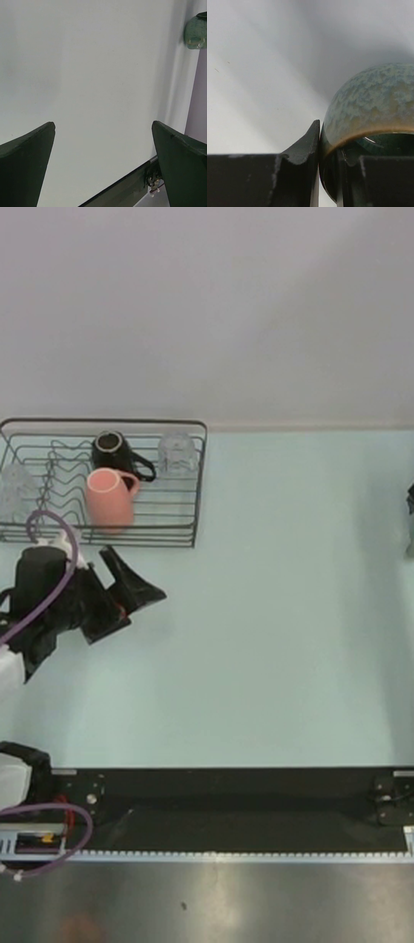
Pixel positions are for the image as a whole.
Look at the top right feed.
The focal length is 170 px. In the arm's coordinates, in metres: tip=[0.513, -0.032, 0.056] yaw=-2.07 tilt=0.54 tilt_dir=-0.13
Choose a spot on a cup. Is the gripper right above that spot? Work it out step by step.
Cup: at (396, 100)
Where the gripper would land: (334, 111)
Gap right in the picture: about 0.045 m
Gap up in the picture: about 0.042 m
Picture right, in the arm's axes = (cos(yaw), sin(yaw)) = (cos(-2.07), sin(-2.07)) = (-0.479, -0.878)
Picture up, in the arm's axes = (-sin(yaw), cos(yaw)) = (0.878, -0.479)
Move = gap right * picture right + gap up * picture up = 0.045 * (-0.479, -0.878) + 0.042 * (0.878, -0.479) = (0.015, -0.060) m
Target = tip + move = (0.513, -0.032) + (0.015, -0.060) = (0.528, -0.092) m
Distance to move = sqrt(0.015^2 + (-0.060)^2) = 0.062 m
Lined up (within 0.02 m)? 0.062 >= 0.02, so no
